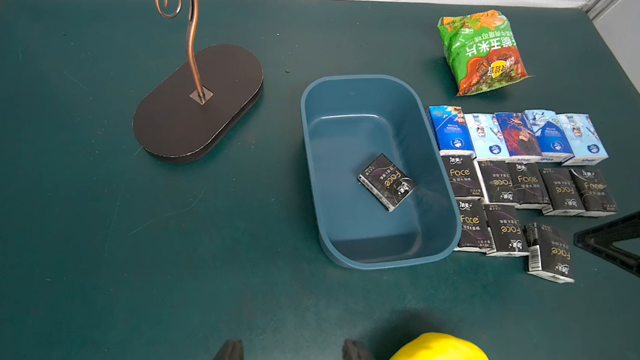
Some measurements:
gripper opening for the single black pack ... 0.054 m
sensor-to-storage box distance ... 0.349 m
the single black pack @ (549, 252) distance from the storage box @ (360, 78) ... 0.320 m
